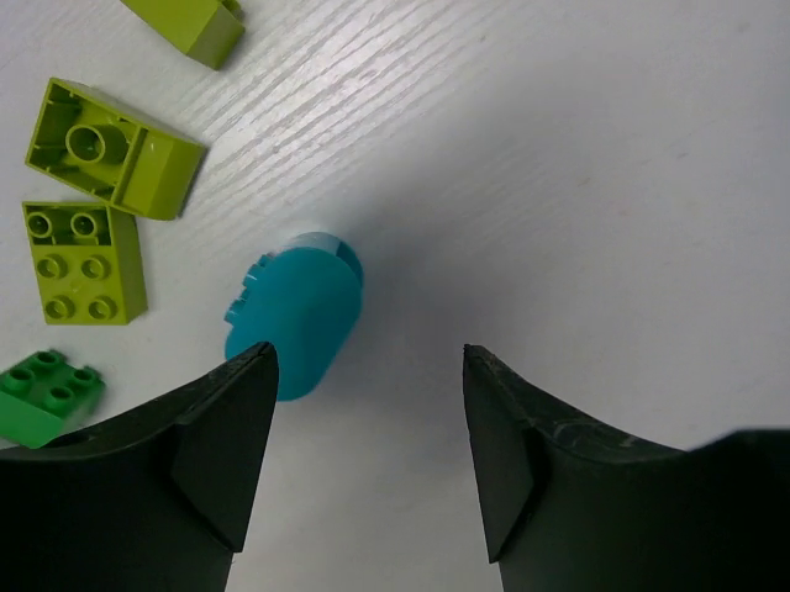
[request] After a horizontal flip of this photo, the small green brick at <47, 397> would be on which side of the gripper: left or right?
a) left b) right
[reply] b
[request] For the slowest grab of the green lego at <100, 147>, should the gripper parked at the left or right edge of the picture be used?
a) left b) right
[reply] b
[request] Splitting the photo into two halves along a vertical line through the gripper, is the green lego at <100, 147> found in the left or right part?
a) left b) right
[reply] a
